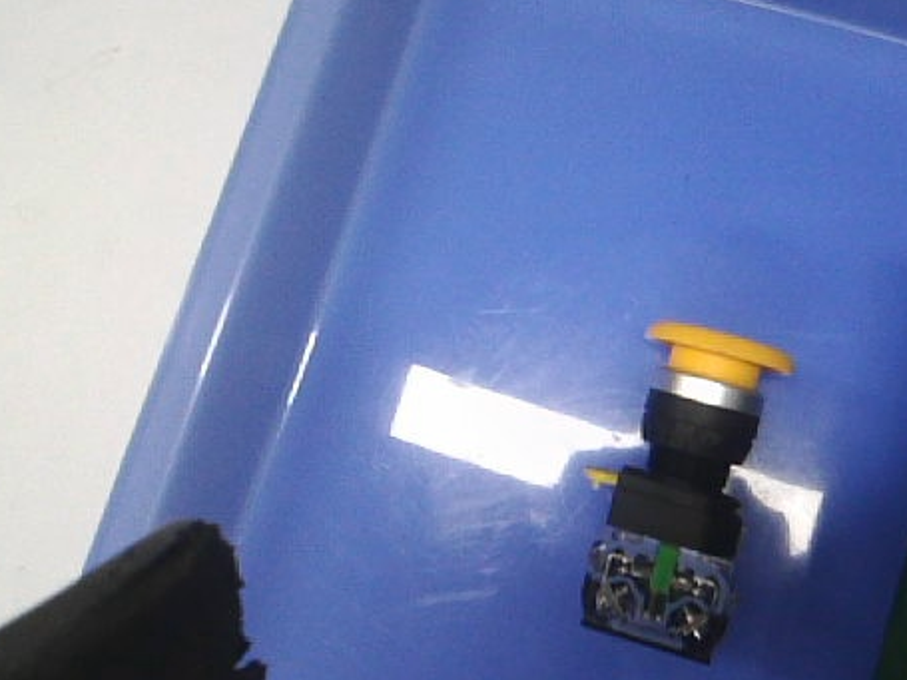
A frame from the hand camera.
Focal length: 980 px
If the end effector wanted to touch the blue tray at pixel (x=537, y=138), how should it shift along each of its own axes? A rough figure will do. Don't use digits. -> Left by one centimetre, up by three centimetres and forward by nineteen centimetres.
